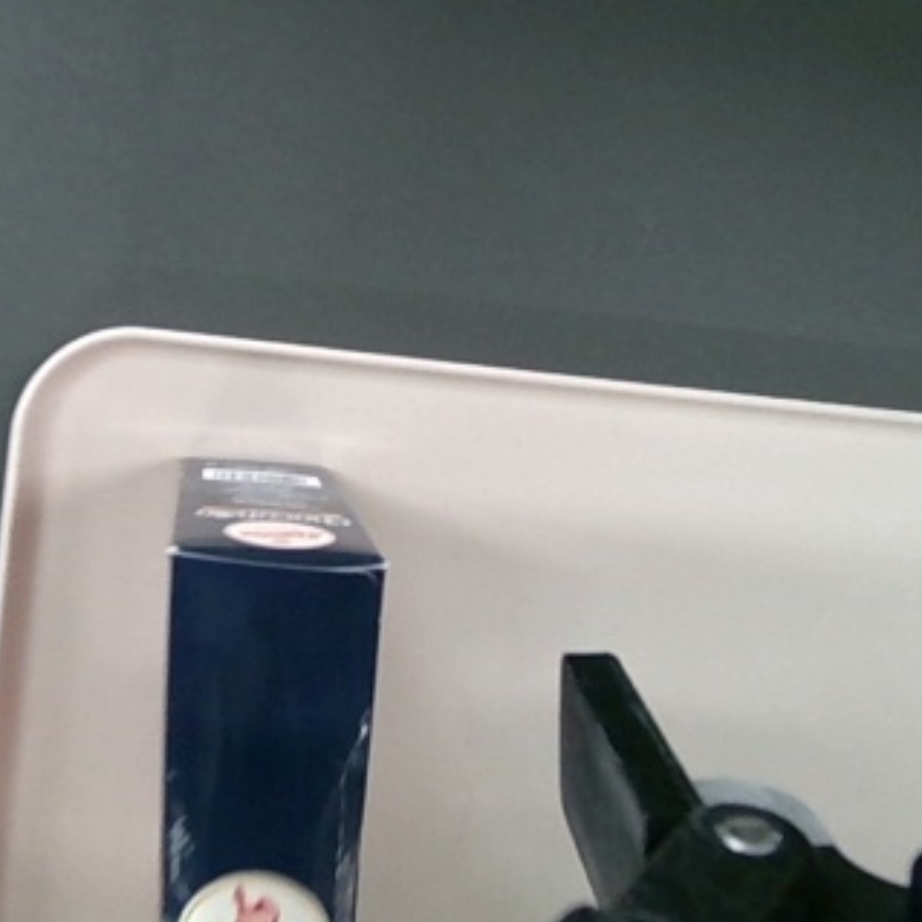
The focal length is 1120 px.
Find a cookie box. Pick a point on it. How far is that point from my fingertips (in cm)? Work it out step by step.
Where the fingertips would meet: pixel (222, 657), depth ~ 16.3 cm
Cookie box: pixel (273, 718), depth ~ 22.1 cm
Forward = object depth - fingertip depth = 22.1 - 16.3 = 5.8 cm
Right of the fingertips ~ 0.6 cm
Down from the fingertips ~ 3.1 cm
Total distance = sqrt(forward**2 + right**2 + down**2) = sqrt(5.8**2 + 0.6**2 + 3.1**2) = 6.6 cm
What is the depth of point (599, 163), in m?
0.363
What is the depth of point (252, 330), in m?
0.356
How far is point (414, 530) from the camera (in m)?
0.356
